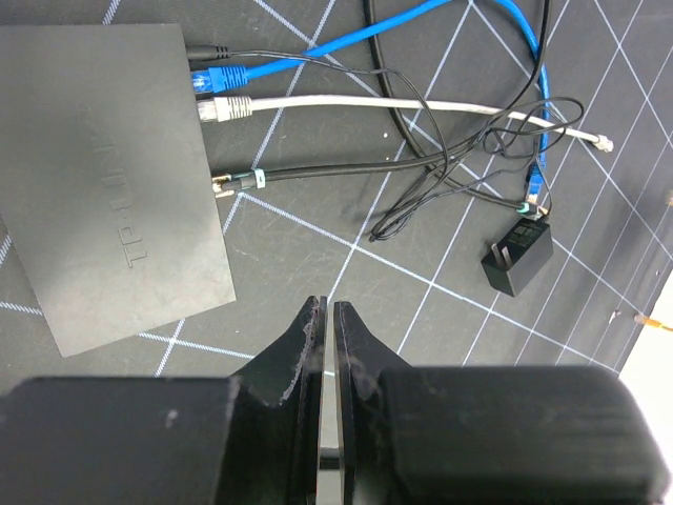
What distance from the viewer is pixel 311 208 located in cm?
30.3

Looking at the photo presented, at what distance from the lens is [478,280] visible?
1.421ft

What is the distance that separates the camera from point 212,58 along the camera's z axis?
0.736ft

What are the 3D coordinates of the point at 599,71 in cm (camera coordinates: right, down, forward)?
(28.3, -19.9, 44.1)

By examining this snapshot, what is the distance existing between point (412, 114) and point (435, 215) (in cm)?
9.3

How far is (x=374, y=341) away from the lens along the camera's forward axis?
10.1 cm

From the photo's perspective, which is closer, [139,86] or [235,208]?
[139,86]

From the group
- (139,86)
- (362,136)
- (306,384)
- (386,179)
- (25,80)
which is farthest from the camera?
(386,179)

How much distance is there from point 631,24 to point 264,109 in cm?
44.1

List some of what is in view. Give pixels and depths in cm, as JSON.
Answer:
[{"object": "grey plug", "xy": [226, 107], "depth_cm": 23.5}, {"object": "blue plug", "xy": [216, 79], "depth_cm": 22.8}, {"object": "thin black lead", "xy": [208, 53], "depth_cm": 22.1}]

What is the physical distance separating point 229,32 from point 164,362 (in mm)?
213

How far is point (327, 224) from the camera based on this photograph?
0.31 metres

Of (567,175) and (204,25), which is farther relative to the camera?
(567,175)

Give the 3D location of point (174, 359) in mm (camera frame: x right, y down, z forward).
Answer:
(-111, 71, 280)

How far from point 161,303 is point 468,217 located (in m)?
0.28

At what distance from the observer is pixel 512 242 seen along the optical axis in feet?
1.40

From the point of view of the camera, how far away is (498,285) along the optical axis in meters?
0.44

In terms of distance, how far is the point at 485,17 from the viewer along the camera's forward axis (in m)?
0.34
